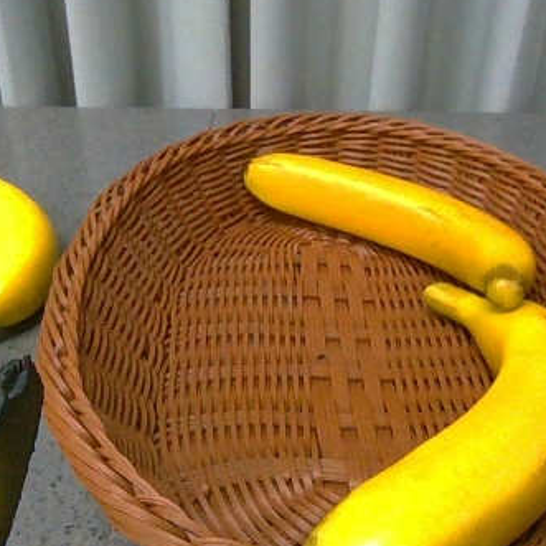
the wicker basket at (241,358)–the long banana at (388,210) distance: 12.3 cm
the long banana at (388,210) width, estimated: 3.8 cm
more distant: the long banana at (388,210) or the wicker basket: the long banana
